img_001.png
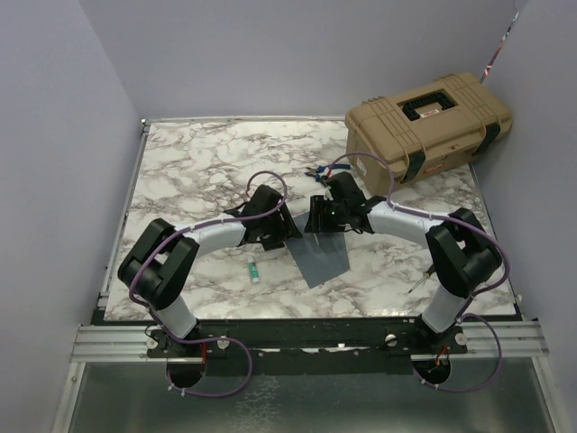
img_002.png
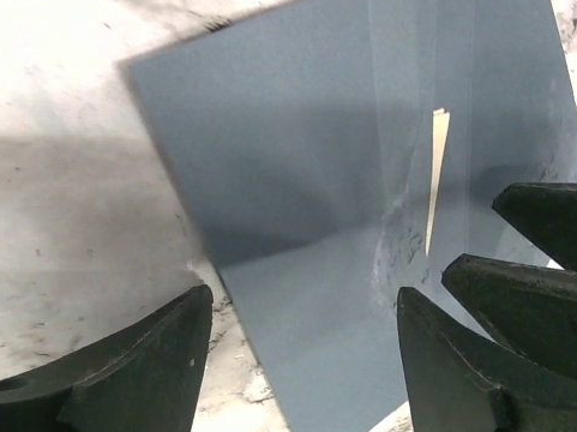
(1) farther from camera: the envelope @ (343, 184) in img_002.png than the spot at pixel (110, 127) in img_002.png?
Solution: yes
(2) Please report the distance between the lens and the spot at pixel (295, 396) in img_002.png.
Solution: 204 mm.
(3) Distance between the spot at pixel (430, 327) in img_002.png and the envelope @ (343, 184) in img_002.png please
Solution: 69 mm
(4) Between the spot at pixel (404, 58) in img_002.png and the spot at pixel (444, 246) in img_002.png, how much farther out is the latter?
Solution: Roughly 58 mm farther from the camera.
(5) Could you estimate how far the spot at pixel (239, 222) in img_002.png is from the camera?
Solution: The camera is 147 mm from the spot at pixel (239, 222) in img_002.png.
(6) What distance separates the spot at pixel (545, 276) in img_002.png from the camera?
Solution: The depth is 122 mm.
